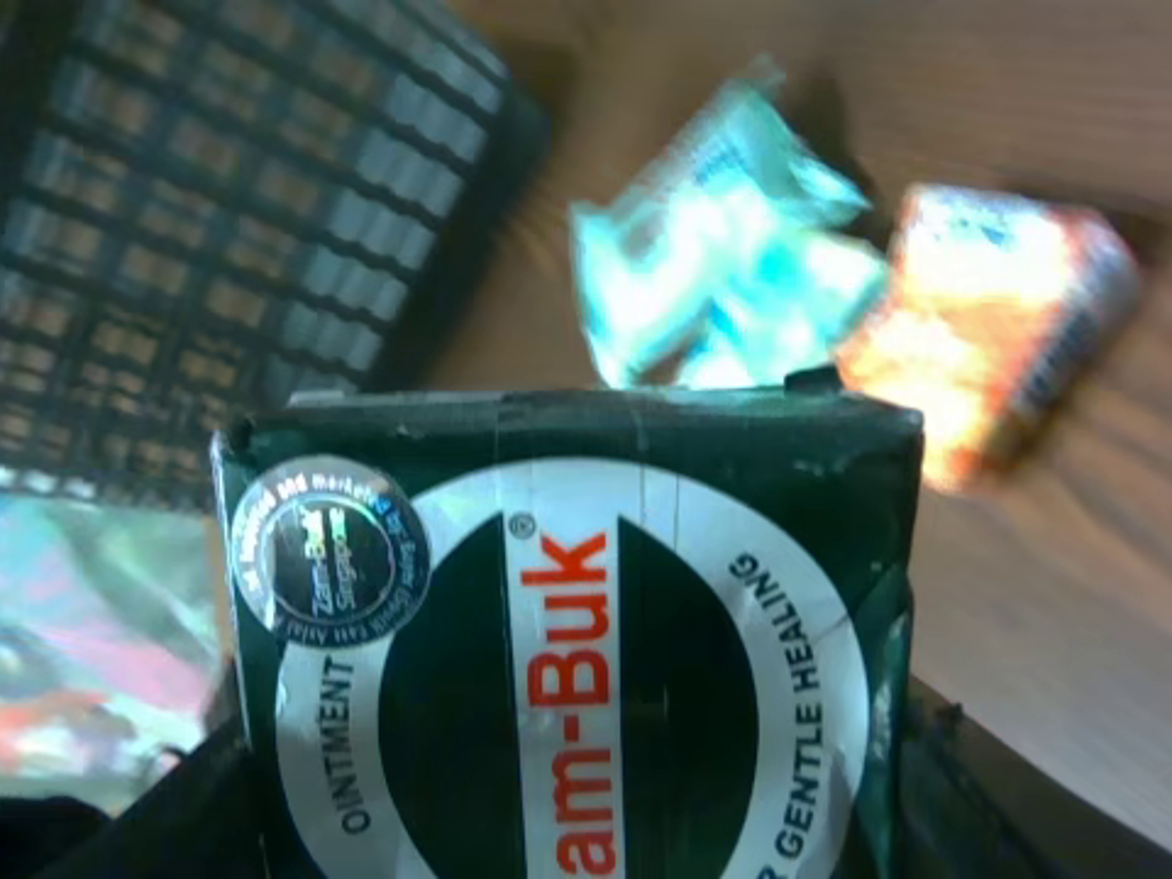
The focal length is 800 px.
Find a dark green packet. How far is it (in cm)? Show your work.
Position in the image: (570, 589)
Edge pixels: (238, 633), (909, 633)
Size in pixels = 909 - 238 = 671 px
Actual size ~ 6.2 cm
Depth = focal length * actual size / size in pixels = 800 * 6.2 / 671 = 7.4 cm
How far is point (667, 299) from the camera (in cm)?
31.0
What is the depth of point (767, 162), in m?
0.282
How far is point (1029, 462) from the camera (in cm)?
20.8
